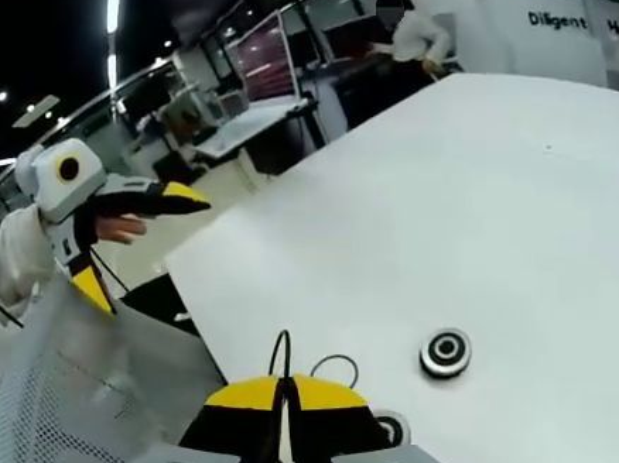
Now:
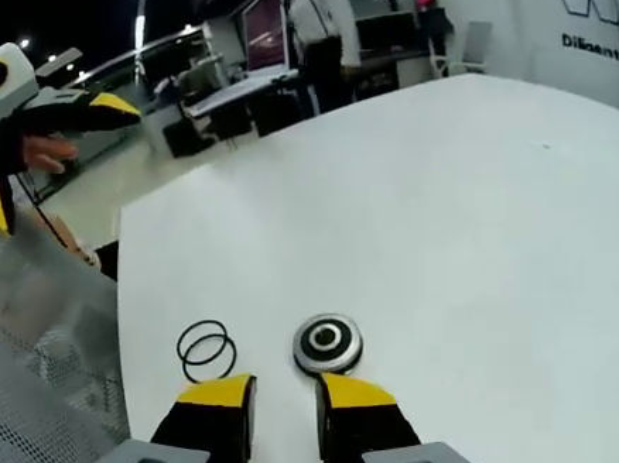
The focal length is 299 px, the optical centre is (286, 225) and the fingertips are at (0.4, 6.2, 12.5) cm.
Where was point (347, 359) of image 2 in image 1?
[462, 365]
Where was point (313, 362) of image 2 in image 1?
[439, 367]
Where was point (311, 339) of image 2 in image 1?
[436, 349]
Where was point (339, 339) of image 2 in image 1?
[457, 349]
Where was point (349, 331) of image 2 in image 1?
[463, 342]
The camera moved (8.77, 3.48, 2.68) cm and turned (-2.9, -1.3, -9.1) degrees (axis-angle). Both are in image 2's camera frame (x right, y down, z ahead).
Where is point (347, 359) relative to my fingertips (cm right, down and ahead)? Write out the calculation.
Match in image 1: (462, 365)
Lens distortion: too large to triangulate
Depth ≈ 15.4 cm
Right of the camera ≈ 3.5 cm
Down from the camera ≈ 7.6 cm
Offset = (right, down, depth) − fingertips = (3.5, 7.6, 15.4) − (0.4, 6.2, 12.5) = (3.1, 1.4, 2.9) cm
Between the fingers? no
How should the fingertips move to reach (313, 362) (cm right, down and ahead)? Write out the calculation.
Match in image 1: (439, 367)
Lens distortion: too large to triangulate
Depth ≈ 15.8 cm
Right of the camera ≈ 1.5 cm
Down from the camera ≈ 7.8 cm
Offset = (right, down, depth) − fingertips = (1.5, 7.8, 15.8) − (0.4, 6.2, 12.5) = (1.1, 1.6, 3.3) cm
Between the fingers? no
